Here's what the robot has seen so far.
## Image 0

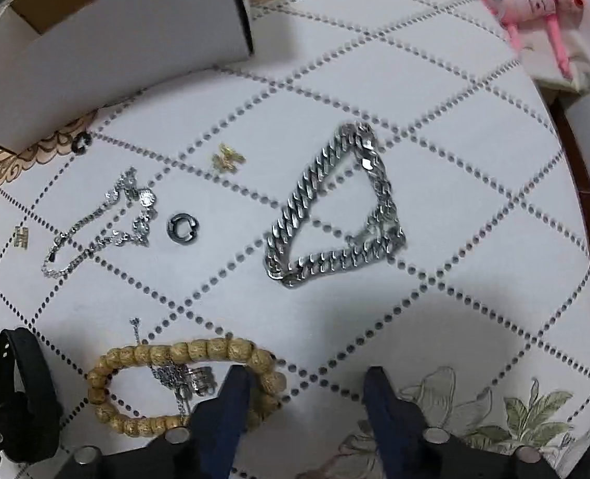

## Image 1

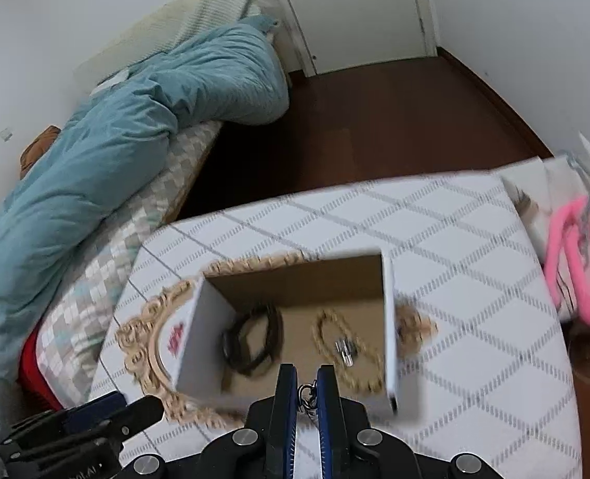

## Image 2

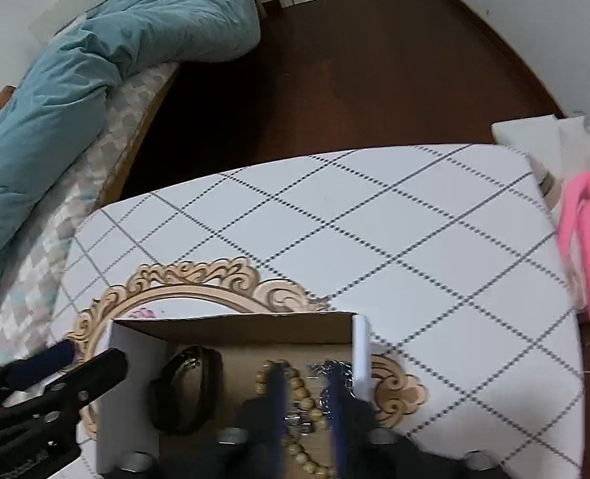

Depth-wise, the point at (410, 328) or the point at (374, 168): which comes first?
point at (410, 328)
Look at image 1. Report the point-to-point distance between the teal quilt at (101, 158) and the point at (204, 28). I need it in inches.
66.1
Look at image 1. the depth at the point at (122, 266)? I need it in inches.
19.8
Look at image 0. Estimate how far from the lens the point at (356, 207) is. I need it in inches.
5.1
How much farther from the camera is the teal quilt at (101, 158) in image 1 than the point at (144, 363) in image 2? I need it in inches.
11.5
